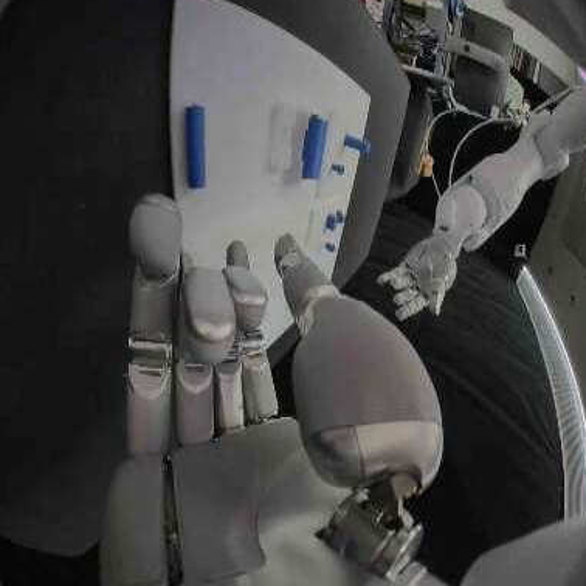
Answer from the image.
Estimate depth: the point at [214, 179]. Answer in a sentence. From the lens, the point at [214, 179] is about 168 millimetres away.
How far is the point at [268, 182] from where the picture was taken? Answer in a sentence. The picture puts the point at [268, 182] at a depth of 222 millimetres.
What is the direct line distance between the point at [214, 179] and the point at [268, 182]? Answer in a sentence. The direct distance between the point at [214, 179] and the point at [268, 182] works out to 72 millimetres.
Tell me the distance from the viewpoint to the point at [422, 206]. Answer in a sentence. The camera's distance to the point at [422, 206] comes out to 2579 millimetres.
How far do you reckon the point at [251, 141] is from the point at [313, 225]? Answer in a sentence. The straight-line distance between the point at [251, 141] and the point at [313, 225] is 184 millimetres.
